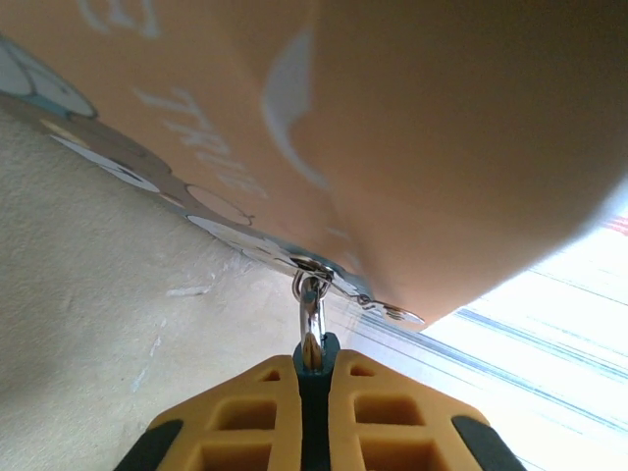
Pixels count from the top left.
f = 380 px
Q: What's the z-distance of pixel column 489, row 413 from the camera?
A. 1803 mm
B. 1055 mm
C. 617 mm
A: C
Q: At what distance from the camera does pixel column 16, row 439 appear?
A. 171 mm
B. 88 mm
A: B
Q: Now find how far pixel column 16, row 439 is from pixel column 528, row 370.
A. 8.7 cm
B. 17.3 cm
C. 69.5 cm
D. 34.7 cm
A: C
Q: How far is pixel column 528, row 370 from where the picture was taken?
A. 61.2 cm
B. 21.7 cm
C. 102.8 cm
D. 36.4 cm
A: A
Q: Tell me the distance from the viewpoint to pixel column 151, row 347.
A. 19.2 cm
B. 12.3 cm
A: B
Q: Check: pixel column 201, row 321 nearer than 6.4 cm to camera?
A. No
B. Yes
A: A
